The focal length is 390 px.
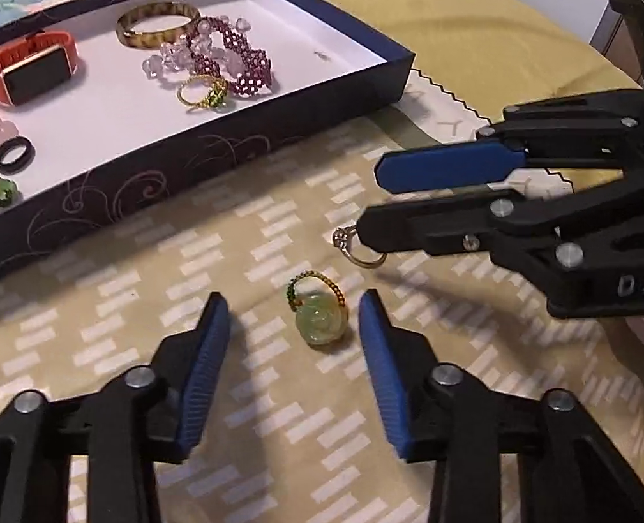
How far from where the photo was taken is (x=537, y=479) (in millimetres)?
59

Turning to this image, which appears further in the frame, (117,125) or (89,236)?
(117,125)

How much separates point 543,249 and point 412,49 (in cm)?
22.4

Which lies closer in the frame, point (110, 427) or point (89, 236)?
point (110, 427)

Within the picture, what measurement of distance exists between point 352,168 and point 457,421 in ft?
0.434

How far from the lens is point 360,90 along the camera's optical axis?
180 mm

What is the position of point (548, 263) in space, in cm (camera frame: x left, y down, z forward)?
(-5.8, 0.3, 8.8)

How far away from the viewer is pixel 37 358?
4.17 inches

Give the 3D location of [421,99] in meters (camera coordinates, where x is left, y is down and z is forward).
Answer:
(-0.062, -0.097, 0.219)

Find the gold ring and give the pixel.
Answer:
(357, 247)

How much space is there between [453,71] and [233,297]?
0.741 ft

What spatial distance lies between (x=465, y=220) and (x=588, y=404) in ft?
0.333

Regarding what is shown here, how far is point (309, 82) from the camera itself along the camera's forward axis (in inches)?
8.18

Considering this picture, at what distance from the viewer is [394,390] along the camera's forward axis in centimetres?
8.2

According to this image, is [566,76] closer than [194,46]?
No

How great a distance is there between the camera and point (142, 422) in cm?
6.8

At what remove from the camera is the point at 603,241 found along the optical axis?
82 millimetres

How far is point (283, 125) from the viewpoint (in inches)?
6.39
